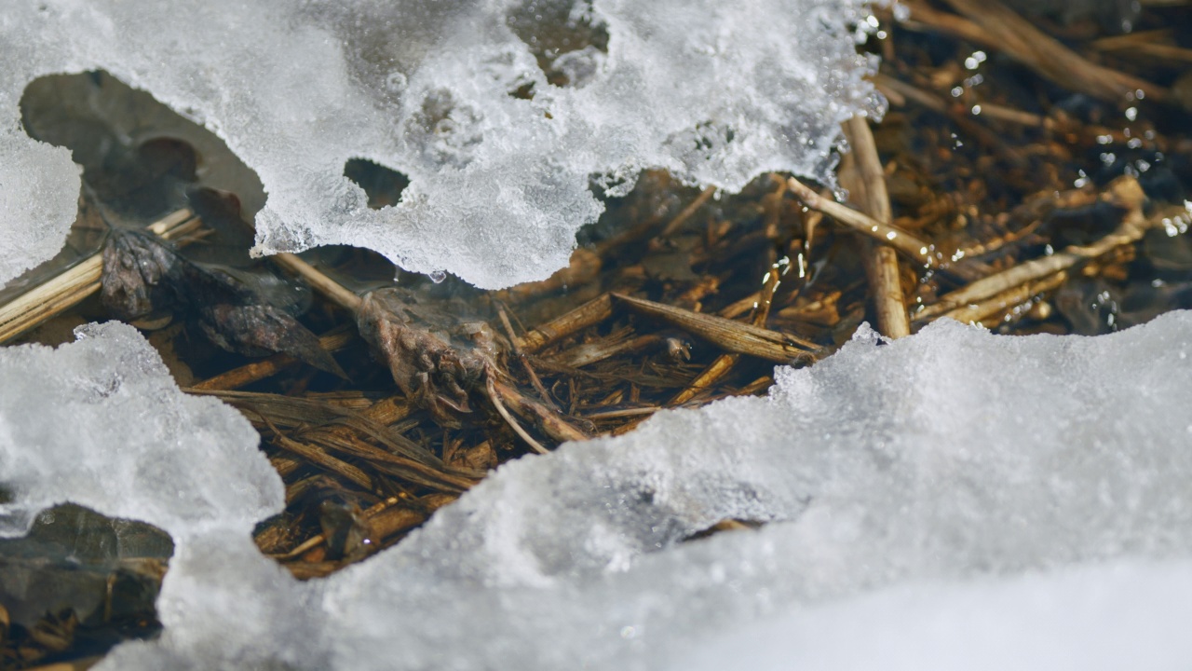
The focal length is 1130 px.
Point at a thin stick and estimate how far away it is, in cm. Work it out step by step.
Pixel: (1058, 260)
Edges: (916, 320), (1167, 215)
Size in pixels = sqrt((1167 - 916)^2 + (320 - 215)^2) = 272 px
Real size: about 6.7 cm
Depth = focal length * real size / size in pixels = 1130 * 6.7 / 272 = 27.8 cm
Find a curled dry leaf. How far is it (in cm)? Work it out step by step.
Pixel: (208, 294)
Edges: (105, 255), (345, 375)
Size in pixels = sqrt((345 - 105)^2 + (375 - 255)^2) = 268 px
Real size: about 5.8 cm
Depth = focal length * real size / size in pixels = 1130 * 5.8 / 268 = 24.5 cm
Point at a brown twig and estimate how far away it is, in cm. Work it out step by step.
Pixel: (876, 208)
Edges: (852, 117), (895, 336)
Size in pixels = sqrt((895 - 852)^2 + (336 - 117)^2) = 223 px
Real size: about 5.5 cm
Depth = focal length * real size / size in pixels = 1130 * 5.5 / 223 = 27.9 cm
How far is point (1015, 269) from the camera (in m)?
0.274
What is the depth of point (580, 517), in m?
0.202
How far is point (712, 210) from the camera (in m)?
0.275
